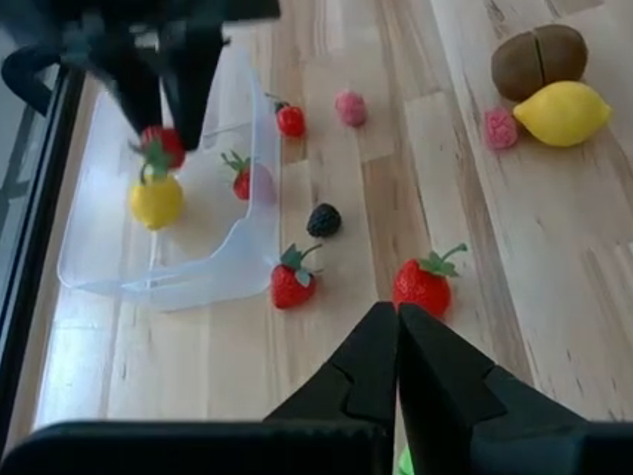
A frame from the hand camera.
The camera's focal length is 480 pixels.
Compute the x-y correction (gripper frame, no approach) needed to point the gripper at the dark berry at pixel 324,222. 37 mm to the left, then 49 mm down
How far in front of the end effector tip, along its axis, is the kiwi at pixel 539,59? 256 mm
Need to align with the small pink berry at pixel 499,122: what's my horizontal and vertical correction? 88 mm to the right, then 21 mm up
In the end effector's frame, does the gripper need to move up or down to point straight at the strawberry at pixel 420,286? down
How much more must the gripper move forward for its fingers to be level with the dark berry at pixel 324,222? 238 mm
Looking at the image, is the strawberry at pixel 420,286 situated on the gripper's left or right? right
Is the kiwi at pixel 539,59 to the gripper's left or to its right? right
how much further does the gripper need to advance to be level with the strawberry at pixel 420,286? 171 mm
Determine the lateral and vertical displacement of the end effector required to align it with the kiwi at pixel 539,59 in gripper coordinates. 112 mm to the right, then 63 mm up
